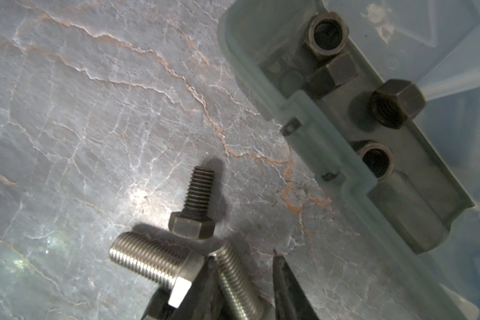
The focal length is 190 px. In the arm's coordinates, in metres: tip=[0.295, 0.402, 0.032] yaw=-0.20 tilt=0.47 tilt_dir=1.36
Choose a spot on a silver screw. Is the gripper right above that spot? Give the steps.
Silver screw: pixel (238, 289)
Going straight down, the gripper lands at: (242, 258)
Error right in the image ≈ -0.003 m
Error up in the image ≈ -0.012 m
Image right, in the arm's axes = (cos(yaw), sin(yaw)) = (cos(-0.20), sin(-0.20)) = (0.980, -0.199)
Image up, in the arm's axes = (-sin(yaw), cos(yaw)) = (0.199, 0.980)
Move = error right * image right + error up * image up = -0.003 * (0.980, -0.199) + (-0.012) * (0.199, 0.980) = (-0.005, -0.011) m
New position = tip + move = (0.295, 0.402) + (-0.005, -0.011) = (0.290, 0.391) m
Distance to move = sqrt((-0.005)^2 + (-0.011)^2) = 0.012 m
Lined up (within 0.02 m)? 0.012 < 0.02, so yes
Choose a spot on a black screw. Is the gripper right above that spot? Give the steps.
Black screw: pixel (153, 313)
Going straight down, the gripper lands at: (242, 258)
Error right in the image ≈ -0.047 m
Error up in the image ≈ -0.025 m
Image right, in the arm's axes = (cos(yaw), sin(yaw)) = (cos(-0.20), sin(-0.20)) = (0.980, -0.199)
Image up, in the arm's axes = (-sin(yaw), cos(yaw)) = (0.199, 0.980)
Move = error right * image right + error up * image up = -0.047 * (0.980, -0.199) + (-0.025) * (0.199, 0.980) = (-0.051, -0.015) m
New position = tip + move = (0.295, 0.402) + (-0.051, -0.015) = (0.244, 0.387) m
Distance to move = sqrt((-0.051)^2 + (-0.015)^2) = 0.053 m
Lined up (within 0.02 m)? 0.053 >= 0.02, so no
